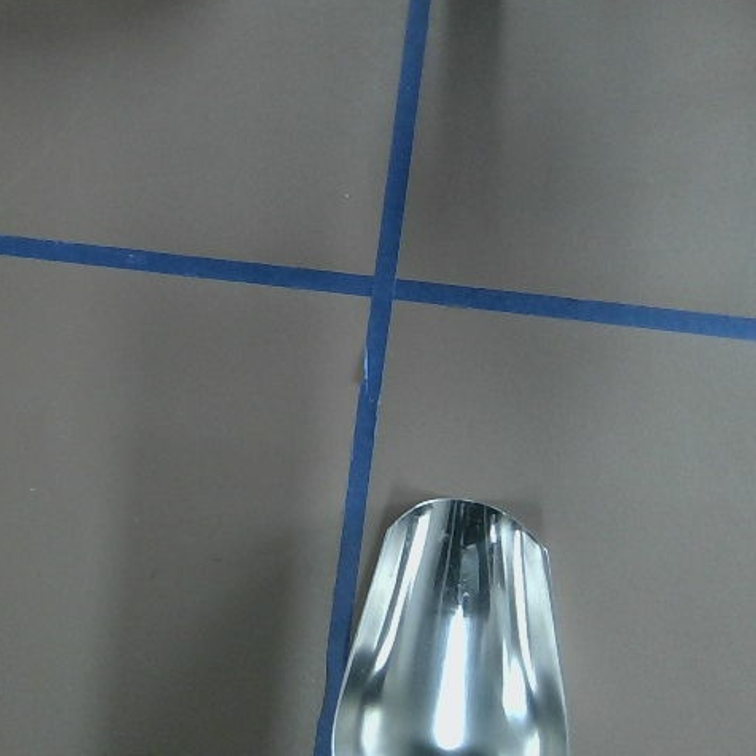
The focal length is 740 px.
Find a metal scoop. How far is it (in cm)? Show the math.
Location: (452, 672)
Edge pixels: (358, 627), (553, 627)
Size in the image = 553 - 358 = 195 px
Actual size ≈ 8.5 cm
Depth = focal length × actual size / size in the image = 740 × 8.5 / 195 = 32.3 cm
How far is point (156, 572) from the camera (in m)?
0.35
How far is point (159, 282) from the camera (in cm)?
35.5
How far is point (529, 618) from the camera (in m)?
0.32
